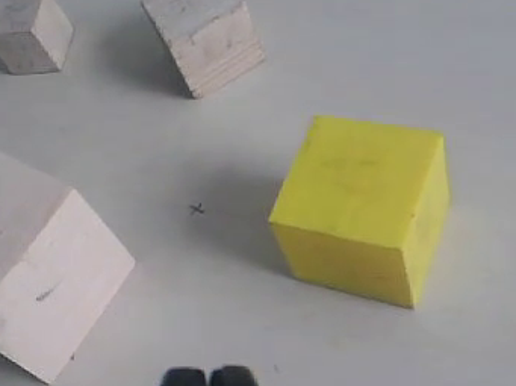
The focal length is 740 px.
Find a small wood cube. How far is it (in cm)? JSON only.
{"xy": [202, 29], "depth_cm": 42.1}
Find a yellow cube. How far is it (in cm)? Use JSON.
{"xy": [366, 206], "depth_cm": 31.5}
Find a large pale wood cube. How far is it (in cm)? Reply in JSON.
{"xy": [6, 256], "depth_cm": 34.1}
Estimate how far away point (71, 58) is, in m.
0.520
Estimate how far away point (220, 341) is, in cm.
37.3
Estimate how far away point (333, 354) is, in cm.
35.0
